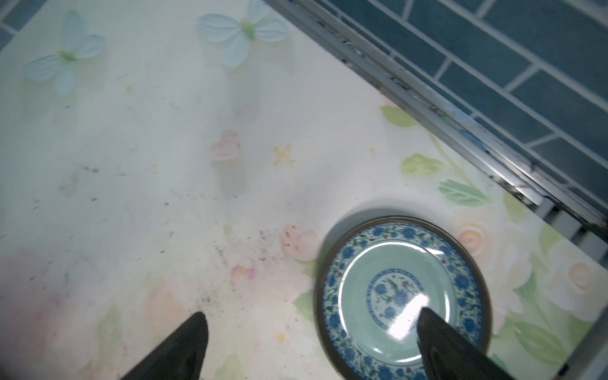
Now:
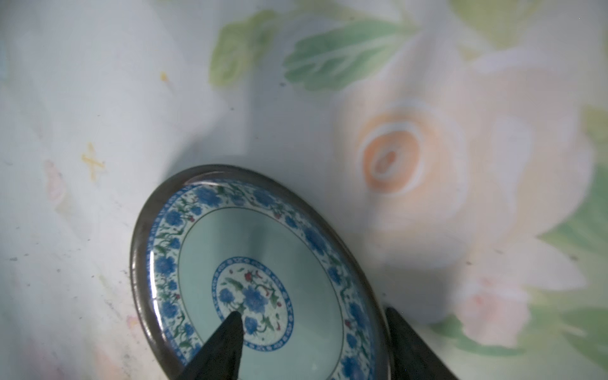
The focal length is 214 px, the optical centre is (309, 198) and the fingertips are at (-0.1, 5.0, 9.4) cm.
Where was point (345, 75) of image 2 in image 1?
[462, 201]
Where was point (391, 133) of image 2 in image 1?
[474, 231]
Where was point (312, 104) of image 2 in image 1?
[445, 204]
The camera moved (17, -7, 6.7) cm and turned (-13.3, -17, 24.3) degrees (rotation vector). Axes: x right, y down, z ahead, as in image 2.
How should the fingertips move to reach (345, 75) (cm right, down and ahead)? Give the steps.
In image 1: (462, 201)
Lens distortion: small
Corrected for the turn = (462, 201) rotated by (13.3, 17, -24.3) degrees = (573, 35)
Shift in x = 573 − 345 = 228 px
Pixels from centre = 573 − 309 = 264 px
Depth = (focal length × move right − pixels from centre × move ahead) / shift = (214 × 17 − 264 × 6.7) / 228 = (3638 − 1768.8) / 228 = 1869.2 / 228 = 8.2 cm
Right of the camera ≈ 1.4 cm
Down from the camera ≈ -4.4 cm
From the fingertips = (right, down, depth) − fingertips = (1.4, -4.4, 8.2) − (-0.1, 5.0, 9.4) = (1.5, -9.4, -1.2) cm
Would closing now pinch that exact spot? no
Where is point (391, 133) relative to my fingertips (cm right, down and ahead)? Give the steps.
In image 1: (474, 231)
Lens distortion: small
Corrected for the turn = (474, 231) rotated by (13.3, 17, -24.3) degrees = (605, 67)
Shift in x = 605 − 391 = 214 px
Pixels from centre = 605 − 309 = 296 px
Depth = (focal length × move right − pixels from centre × move ahead) / shift = (214 × 17 − 296 × 6.7) / 214 = (3638 − 1983.2) / 214 = 1654.8 / 214 = 7.7 cm
Right of the camera ≈ 3.0 cm
Down from the camera ≈ -2.2 cm
From the fingertips = (right, down, depth) − fingertips = (3.0, -2.2, 7.7) − (-0.1, 5.0, 9.4) = (3.1, -7.2, -1.7) cm
Would closing now pinch that exact spot? no
